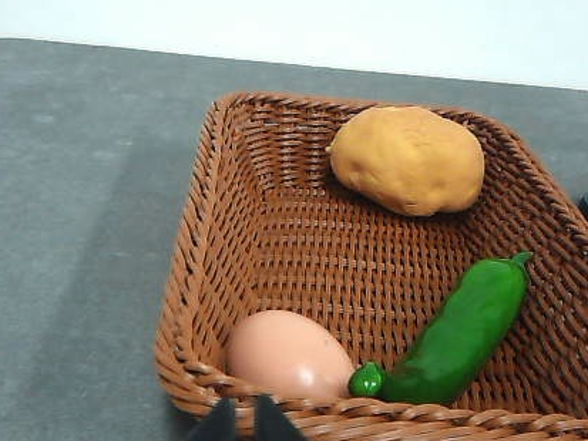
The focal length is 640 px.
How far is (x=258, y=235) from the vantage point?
37.9 centimetres

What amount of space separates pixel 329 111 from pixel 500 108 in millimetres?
300

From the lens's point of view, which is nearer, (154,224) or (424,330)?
(424,330)

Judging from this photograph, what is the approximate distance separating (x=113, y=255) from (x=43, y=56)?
0.375 m

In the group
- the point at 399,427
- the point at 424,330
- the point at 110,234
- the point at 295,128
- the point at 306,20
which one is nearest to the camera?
the point at 399,427

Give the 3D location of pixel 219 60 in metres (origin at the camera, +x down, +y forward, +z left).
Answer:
(-0.172, 0.703, 0.080)

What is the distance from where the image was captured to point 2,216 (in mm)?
378

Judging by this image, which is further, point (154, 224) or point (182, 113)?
point (182, 113)

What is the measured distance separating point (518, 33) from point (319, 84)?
220 millimetres

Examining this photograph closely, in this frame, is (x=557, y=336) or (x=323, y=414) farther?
(x=557, y=336)

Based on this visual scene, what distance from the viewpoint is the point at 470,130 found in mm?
438

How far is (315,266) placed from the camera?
0.359 metres

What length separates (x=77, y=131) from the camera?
49.7 centimetres

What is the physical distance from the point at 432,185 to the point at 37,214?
0.779ft

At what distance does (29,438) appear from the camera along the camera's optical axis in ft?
0.797

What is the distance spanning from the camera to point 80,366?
281 millimetres

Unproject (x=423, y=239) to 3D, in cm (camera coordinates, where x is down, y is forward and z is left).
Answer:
(1.2, 39.6, -7.8)

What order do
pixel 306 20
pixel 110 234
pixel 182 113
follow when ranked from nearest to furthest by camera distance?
1. pixel 110 234
2. pixel 182 113
3. pixel 306 20

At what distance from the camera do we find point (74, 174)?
0.436m

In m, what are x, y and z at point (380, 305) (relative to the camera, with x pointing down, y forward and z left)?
(0.044, 0.335, -0.045)

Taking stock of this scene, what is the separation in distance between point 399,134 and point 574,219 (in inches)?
4.18

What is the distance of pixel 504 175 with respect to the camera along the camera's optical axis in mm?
396

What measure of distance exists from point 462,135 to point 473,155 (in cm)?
1.4
